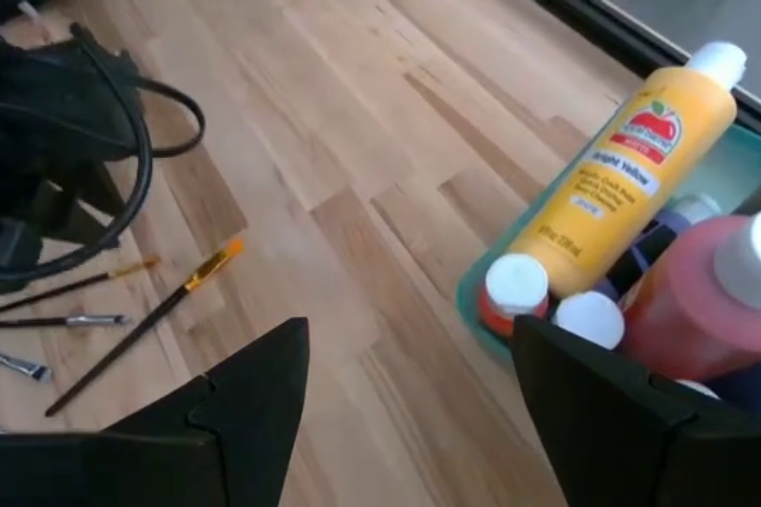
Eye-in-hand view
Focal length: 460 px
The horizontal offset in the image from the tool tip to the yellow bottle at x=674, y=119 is 141 millimetres right.
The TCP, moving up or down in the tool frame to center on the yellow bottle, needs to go 39 millimetres up.
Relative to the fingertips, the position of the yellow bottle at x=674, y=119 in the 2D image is higher.
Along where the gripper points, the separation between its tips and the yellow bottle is 144 millimetres.
